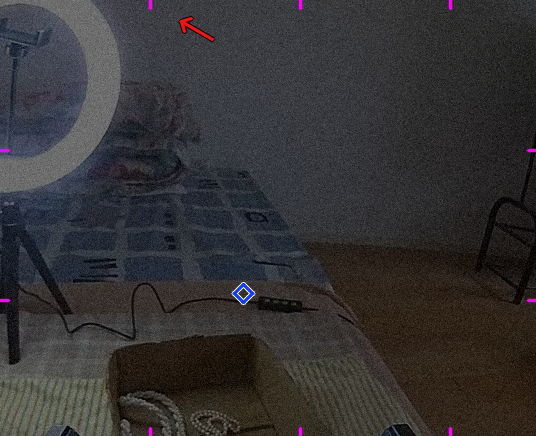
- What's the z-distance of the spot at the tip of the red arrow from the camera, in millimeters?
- approx. 1587 millimetres
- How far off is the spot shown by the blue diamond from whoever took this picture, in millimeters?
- approx. 724 millimetres
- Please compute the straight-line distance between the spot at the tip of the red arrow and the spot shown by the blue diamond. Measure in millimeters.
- approx. 1264 millimetres
